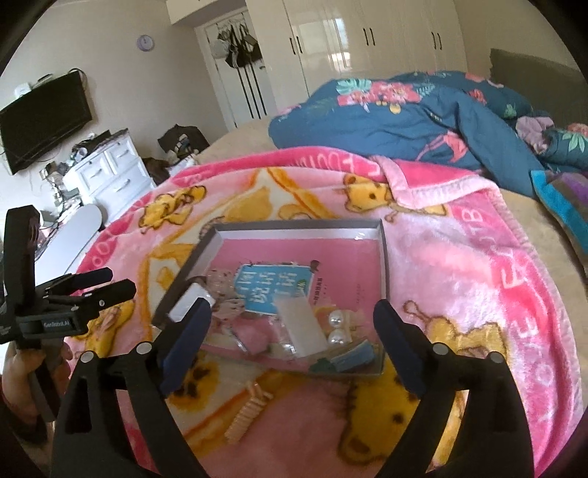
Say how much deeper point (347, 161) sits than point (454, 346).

about 280 millimeters

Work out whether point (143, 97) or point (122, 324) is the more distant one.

point (143, 97)

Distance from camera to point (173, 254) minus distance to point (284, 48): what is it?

about -1344 millimeters

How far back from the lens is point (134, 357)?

about 61 millimeters

